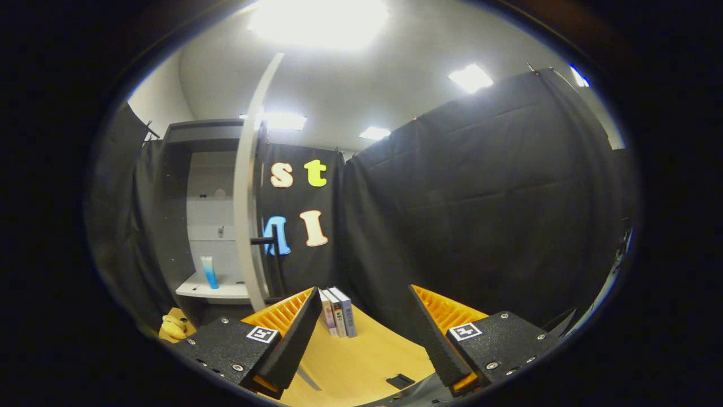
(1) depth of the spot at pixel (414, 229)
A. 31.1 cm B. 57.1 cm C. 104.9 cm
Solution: C. 104.9 cm
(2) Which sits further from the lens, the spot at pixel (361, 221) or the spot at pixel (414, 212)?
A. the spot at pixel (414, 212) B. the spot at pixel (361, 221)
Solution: B. the spot at pixel (361, 221)
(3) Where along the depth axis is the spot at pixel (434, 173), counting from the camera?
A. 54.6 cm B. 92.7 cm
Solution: B. 92.7 cm
